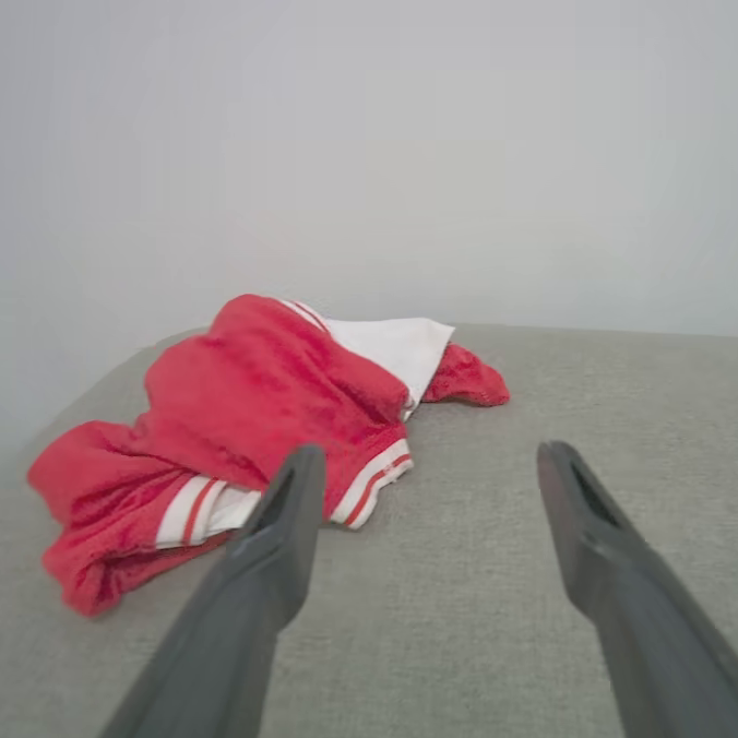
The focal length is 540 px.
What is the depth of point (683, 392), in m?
0.381
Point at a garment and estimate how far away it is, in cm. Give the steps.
Pixel: (292, 378)
Endpoints: (64, 598), (412, 318)
Apparent size = √((412 - 64)² + (598 - 318)²) = 447 px
Actual size ≈ 25.3 cm
Distance from the camera = focal length × actual size / apparent size = 540 × 25.3 / 447 = 30.6 cm
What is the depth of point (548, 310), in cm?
67.5
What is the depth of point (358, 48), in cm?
54.5
